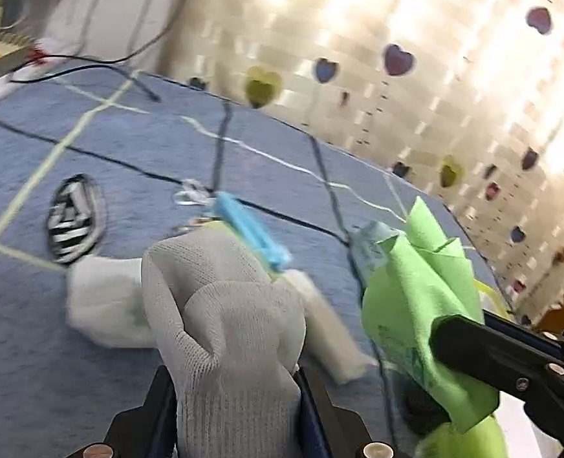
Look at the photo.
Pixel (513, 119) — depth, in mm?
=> 740 mm
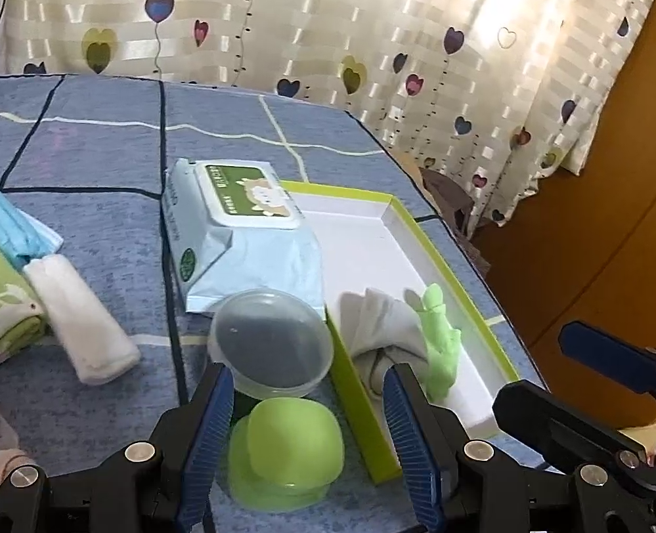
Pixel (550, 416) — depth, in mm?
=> 103 mm
